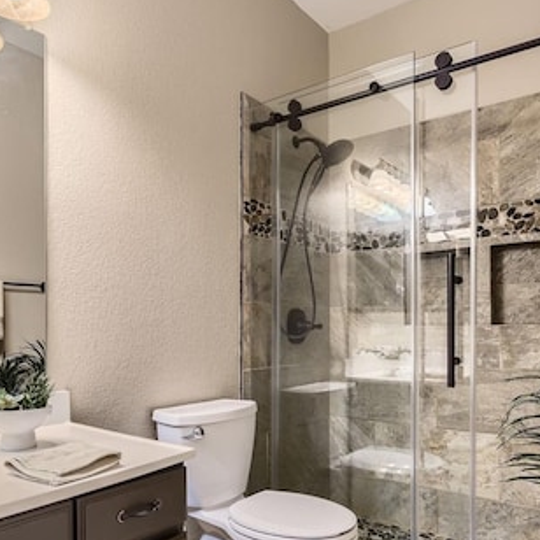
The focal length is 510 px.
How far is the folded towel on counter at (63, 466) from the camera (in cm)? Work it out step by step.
Edges: (13, 473), (120, 451)
True span ~ 23.5 cm
Span in the image = sqrt((120 - 13)**2 + (473 - 451)**2) = 109 px
Distance = focal length * true span / span in the image = 510 * 23.5 / 109 = 110.0 cm
